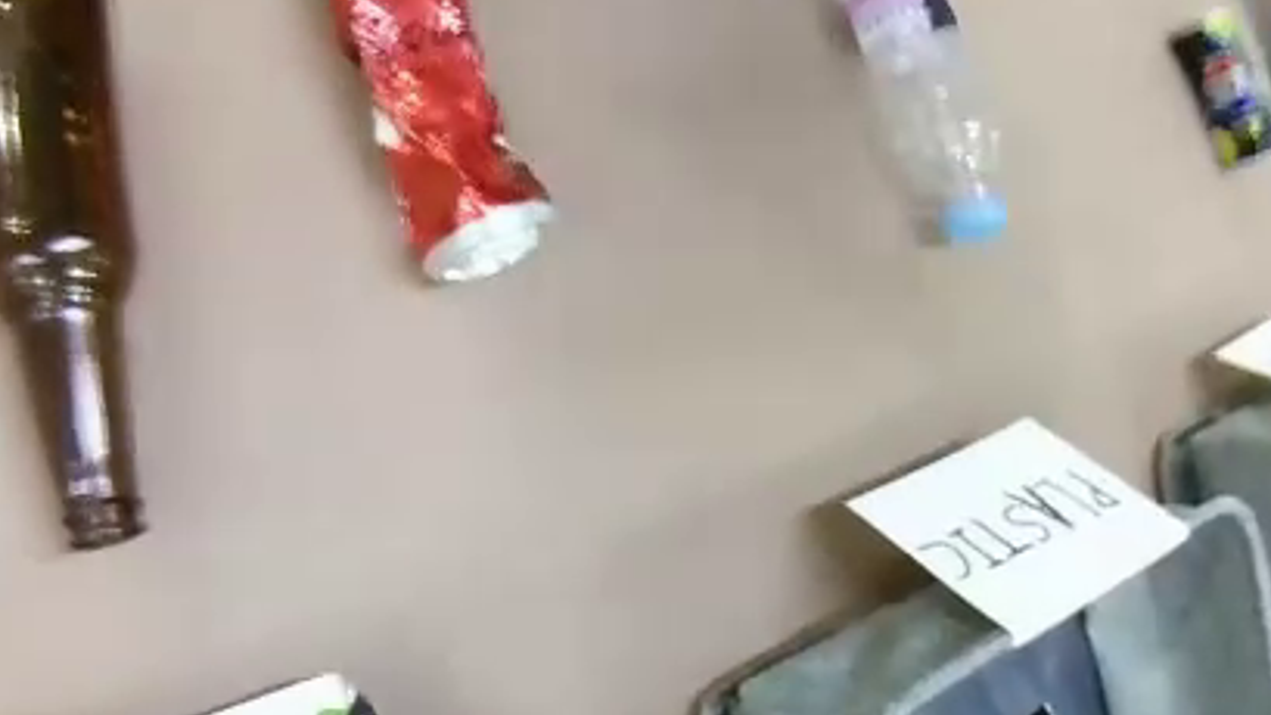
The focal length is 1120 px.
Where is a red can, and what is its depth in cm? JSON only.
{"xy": [433, 101], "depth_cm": 38.9}
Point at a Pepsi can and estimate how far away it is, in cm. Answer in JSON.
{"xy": [1232, 88], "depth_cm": 73.4}
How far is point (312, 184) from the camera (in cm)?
40.8
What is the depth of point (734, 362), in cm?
49.0
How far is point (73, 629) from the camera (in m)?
0.338
